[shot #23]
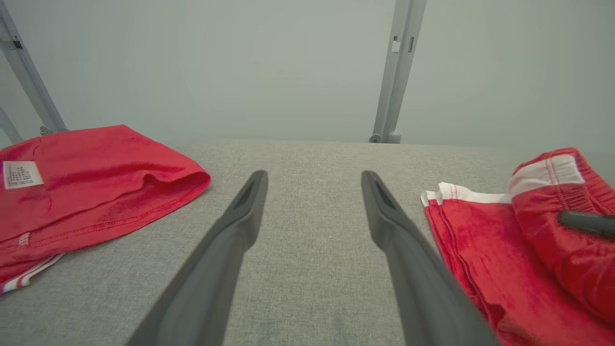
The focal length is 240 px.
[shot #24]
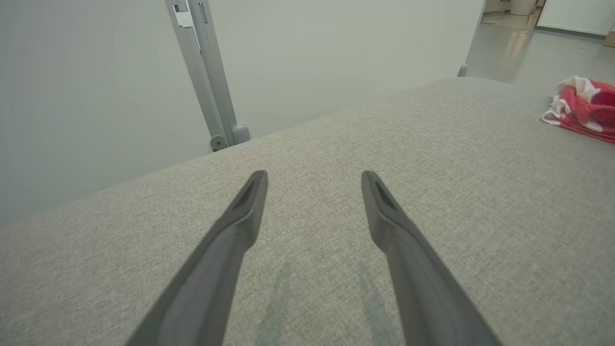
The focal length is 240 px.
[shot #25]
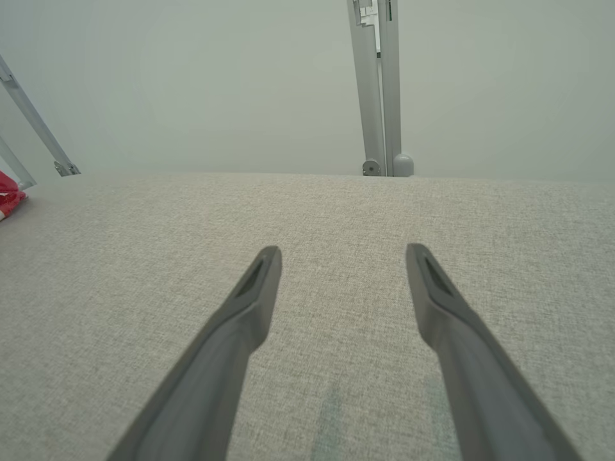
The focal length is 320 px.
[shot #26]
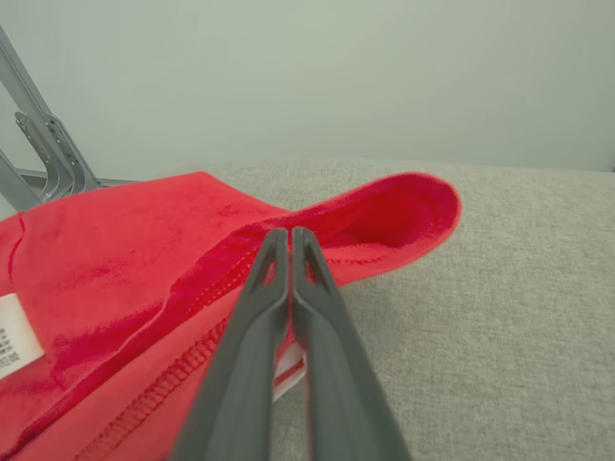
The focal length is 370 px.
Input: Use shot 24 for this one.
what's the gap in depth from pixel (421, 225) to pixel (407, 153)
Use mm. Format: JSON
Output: {"estimate_mm": 72}
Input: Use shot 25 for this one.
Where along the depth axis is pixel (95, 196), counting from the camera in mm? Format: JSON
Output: {"estimate_mm": 410}
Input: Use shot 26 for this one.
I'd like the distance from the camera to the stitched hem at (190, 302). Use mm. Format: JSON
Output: {"estimate_mm": 145}
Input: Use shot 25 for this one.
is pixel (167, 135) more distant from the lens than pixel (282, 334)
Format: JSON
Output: {"estimate": true}
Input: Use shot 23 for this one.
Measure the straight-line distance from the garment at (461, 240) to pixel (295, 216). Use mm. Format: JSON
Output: {"estimate_mm": 154}
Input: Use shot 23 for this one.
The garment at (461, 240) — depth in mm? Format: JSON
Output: {"estimate_mm": 207}
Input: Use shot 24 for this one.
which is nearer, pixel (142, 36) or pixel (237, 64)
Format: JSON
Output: {"estimate": "pixel (142, 36)"}
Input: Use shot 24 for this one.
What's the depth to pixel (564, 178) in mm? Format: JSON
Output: {"estimate_mm": 200}
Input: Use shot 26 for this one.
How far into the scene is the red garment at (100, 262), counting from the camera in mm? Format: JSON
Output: {"estimate_mm": 153}
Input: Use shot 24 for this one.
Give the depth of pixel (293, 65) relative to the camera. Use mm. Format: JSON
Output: {"estimate_mm": 588}
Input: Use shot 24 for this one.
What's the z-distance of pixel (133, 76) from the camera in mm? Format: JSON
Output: {"estimate_mm": 422}
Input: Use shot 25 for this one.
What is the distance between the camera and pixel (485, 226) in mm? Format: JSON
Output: {"estimate_mm": 220}
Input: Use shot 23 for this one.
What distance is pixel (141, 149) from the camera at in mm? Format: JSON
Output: {"estimate_mm": 274}
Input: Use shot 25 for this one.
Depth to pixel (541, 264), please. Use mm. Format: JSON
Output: {"estimate_mm": 182}
